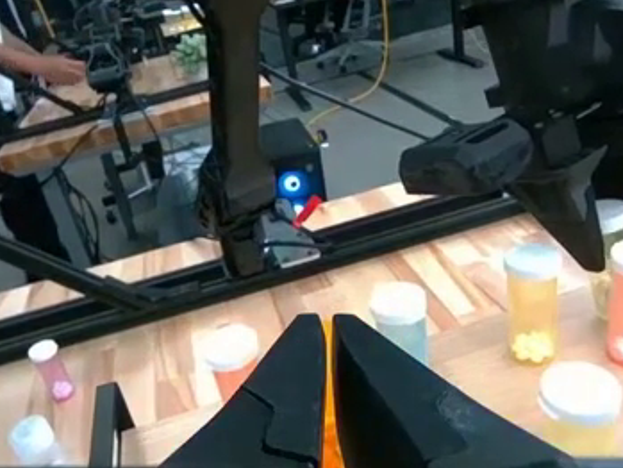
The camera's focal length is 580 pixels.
| range to pixel column 193, row 109 (m) | 1.57 |
| pixel column 334, row 168 farther than pixel column 598, row 397 by (m) | 3.03 |
| distance from camera to pixel column 550, row 68 (m) | 0.26 |
| front-most of pixel column 586, row 290, pixel column 159, row 104 | pixel column 586, row 290 |
| measured depth of pixel column 331, row 172 (m) | 3.19 |
